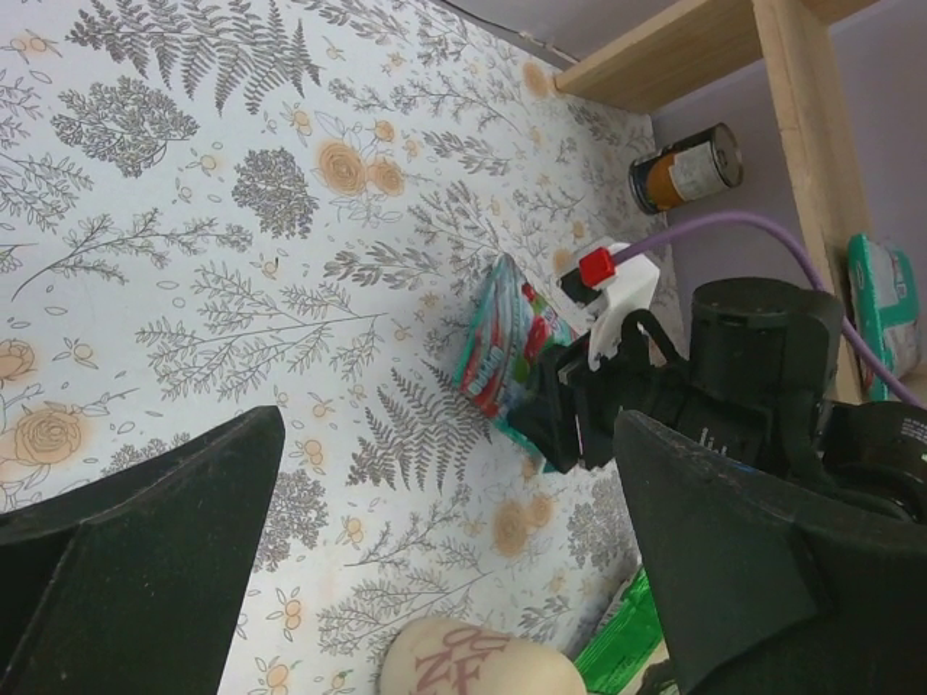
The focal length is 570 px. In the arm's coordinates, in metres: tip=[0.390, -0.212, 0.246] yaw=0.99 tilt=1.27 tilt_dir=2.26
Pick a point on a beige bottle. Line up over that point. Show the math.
Beige bottle: pixel (439, 655)
Going straight down, the gripper lands at: (166, 466)
Gap right in the image ≈ 0.156 m
Gap up in the image ≈ -0.107 m
Image right, in the arm's axes = (cos(yaw), sin(yaw)) = (cos(0.99), sin(0.99)) = (0.549, 0.836)
Image up, in the arm's axes = (-sin(yaw), cos(yaw)) = (-0.836, 0.549)
Move = gap right × image right + gap up × image up = 0.156 × (0.549, 0.836) + (-0.107) × (-0.836, 0.549) = (0.175, 0.072) m
Target = tip + move = (0.390, -0.212) + (0.175, 0.072) = (0.565, -0.140) m
Length of the move = √(0.175² + 0.072²) = 0.189 m
Already lined up (within 0.02 m)? 0.189 ≥ 0.02, so no
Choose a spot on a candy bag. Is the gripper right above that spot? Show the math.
Candy bag: pixel (516, 325)
Going straight down, the gripper lands at: (166, 466)
Gap right in the image ≈ 0.236 m
Gap up in the image ≈ 0.124 m
Image right, in the arm's axes = (cos(yaw), sin(yaw)) = (cos(0.99), sin(0.99)) = (0.549, 0.836)
Image up, in the arm's axes = (-sin(yaw), cos(yaw)) = (-0.836, 0.549)
Move = gap right × image right + gap up × image up = 0.236 × (0.549, 0.836) + 0.124 × (-0.836, 0.549) = (0.026, 0.265) m
Target = tip + move = (0.390, -0.212) + (0.026, 0.265) = (0.416, 0.053) m
Length of the move = √(0.026² + 0.265²) = 0.266 m
Lined up (within 0.02 m)? 0.266 ≥ 0.02, so no
